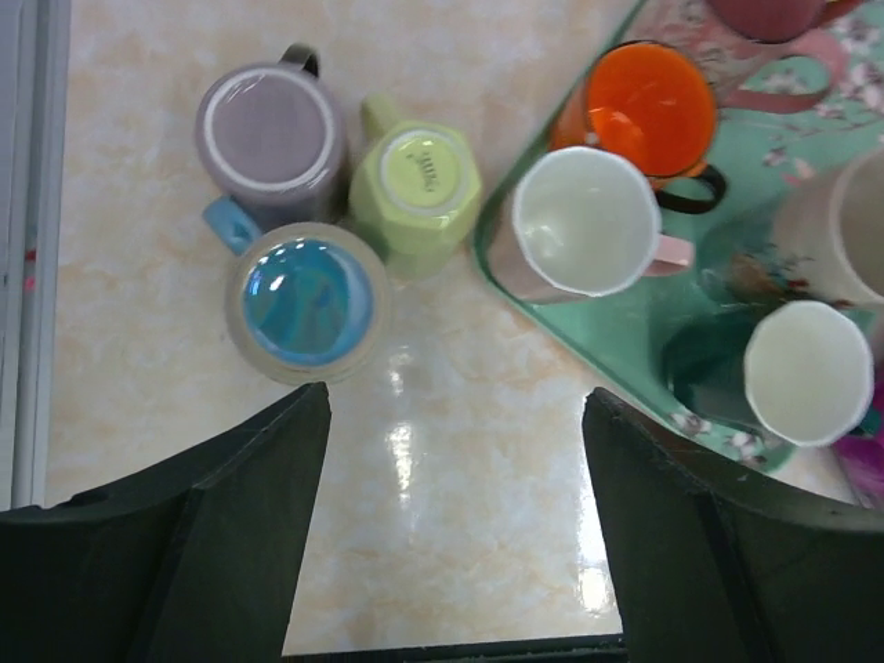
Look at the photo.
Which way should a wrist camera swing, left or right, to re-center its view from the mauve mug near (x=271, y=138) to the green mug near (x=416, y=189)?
Right.
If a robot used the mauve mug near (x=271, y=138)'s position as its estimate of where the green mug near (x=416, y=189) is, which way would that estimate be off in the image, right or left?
Left.
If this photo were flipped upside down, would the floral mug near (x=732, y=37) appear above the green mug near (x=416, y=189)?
No.
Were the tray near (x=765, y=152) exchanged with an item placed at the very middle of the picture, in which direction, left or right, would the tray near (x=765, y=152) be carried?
Left.
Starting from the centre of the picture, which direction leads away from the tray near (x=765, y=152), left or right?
Left.
